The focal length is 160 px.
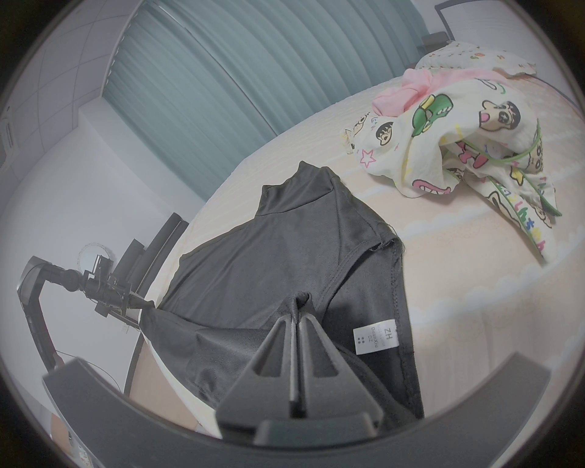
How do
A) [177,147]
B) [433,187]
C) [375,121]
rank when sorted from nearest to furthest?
[433,187], [375,121], [177,147]

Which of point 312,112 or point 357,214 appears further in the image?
point 312,112

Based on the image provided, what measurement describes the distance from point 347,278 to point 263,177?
1.528 feet

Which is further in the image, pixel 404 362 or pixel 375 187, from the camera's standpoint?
pixel 375 187

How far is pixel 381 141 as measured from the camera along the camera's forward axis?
0.146 m

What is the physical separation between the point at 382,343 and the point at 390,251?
0.077 m

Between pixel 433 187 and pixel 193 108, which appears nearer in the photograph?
pixel 433 187

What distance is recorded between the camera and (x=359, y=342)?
3.70 inches

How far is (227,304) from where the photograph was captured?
0.205 m

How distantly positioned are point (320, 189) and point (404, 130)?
146mm

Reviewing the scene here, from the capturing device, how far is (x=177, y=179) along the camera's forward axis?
6.654 ft

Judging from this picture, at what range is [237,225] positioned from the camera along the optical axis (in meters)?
0.374

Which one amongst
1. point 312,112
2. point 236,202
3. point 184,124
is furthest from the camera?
point 184,124

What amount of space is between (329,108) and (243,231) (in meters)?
1.014

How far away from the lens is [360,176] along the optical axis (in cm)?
22.3

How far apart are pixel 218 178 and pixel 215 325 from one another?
2.233 metres

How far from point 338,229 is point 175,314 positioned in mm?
348

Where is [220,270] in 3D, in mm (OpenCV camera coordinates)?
(-133, 67, 273)

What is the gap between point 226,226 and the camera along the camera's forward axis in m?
0.421

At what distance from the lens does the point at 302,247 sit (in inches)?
7.60

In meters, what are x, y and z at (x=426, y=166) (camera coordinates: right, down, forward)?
(0.111, -0.055, 0.100)

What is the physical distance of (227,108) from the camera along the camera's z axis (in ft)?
4.115

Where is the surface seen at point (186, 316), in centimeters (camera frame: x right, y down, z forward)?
(-20.2, 15.7, 24.5)
